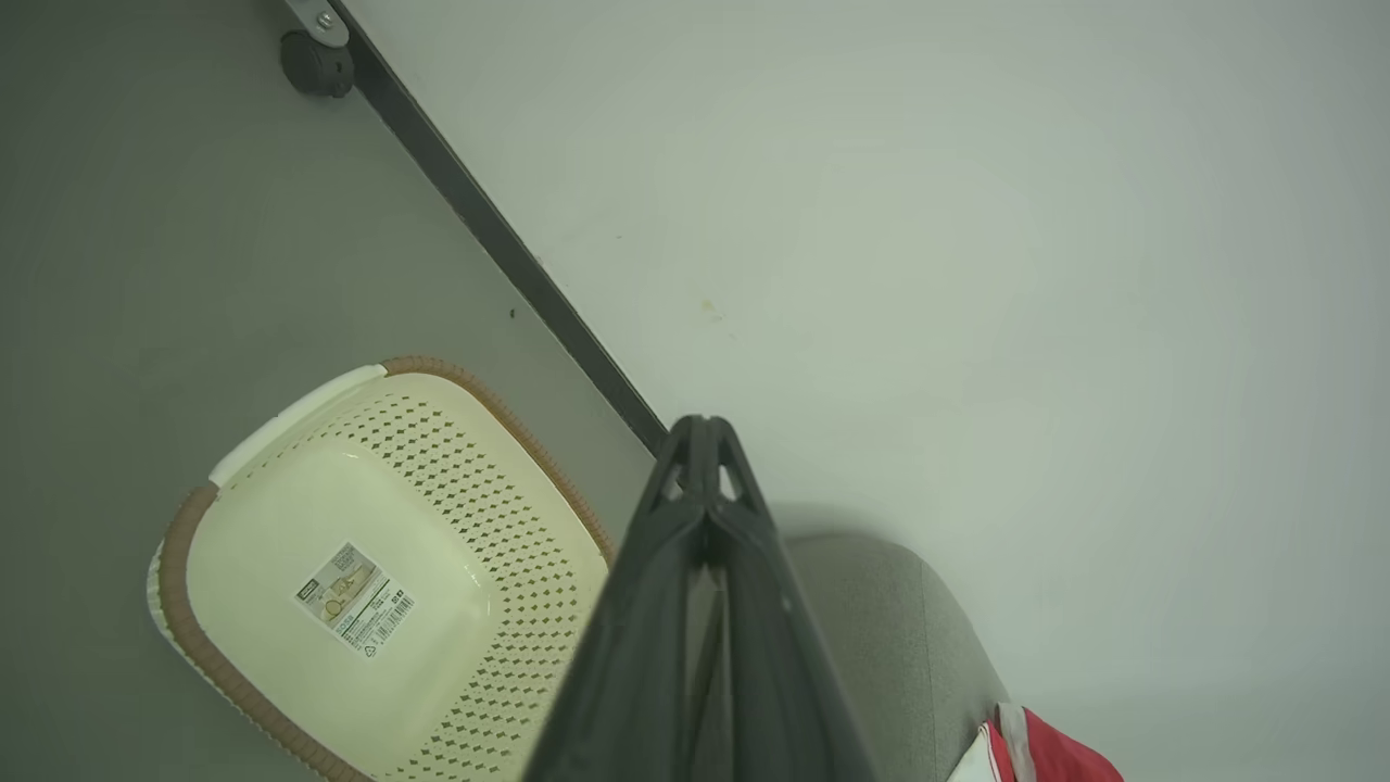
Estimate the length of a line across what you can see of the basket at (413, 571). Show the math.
Actual span ≈ 24.4 cm
Edge pixels: (264, 730), (536, 442)
Span in pixels = sqrt((536 - 264)^2 + (730 - 442)^2) = 396 px
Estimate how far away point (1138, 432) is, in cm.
59.8
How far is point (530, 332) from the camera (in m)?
0.66
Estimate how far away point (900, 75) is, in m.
0.44
